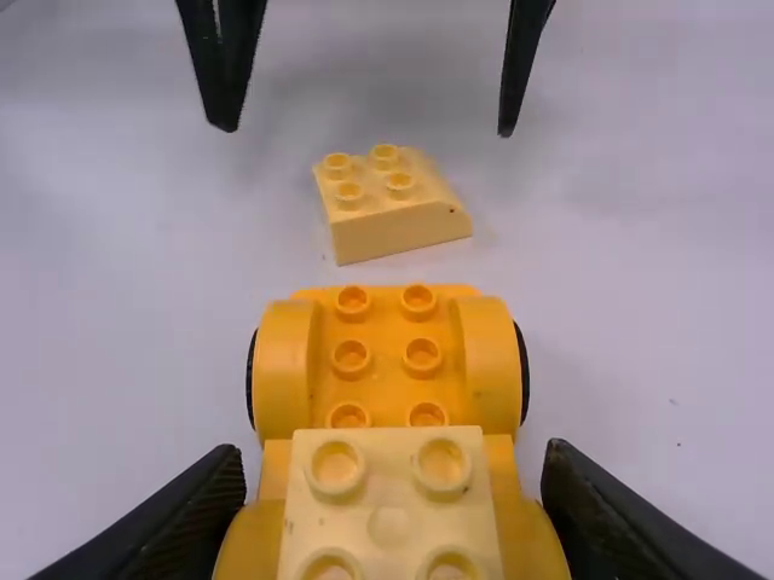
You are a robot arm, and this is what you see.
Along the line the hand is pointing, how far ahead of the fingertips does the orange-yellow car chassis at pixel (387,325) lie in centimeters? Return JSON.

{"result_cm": 2.7}

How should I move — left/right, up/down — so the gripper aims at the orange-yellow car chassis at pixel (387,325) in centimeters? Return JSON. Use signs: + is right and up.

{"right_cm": -0.1, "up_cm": 1.8}

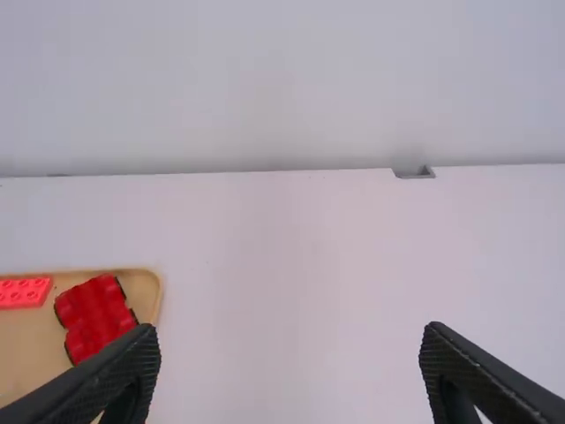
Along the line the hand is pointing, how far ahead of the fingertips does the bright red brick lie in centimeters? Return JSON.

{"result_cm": 21.9}

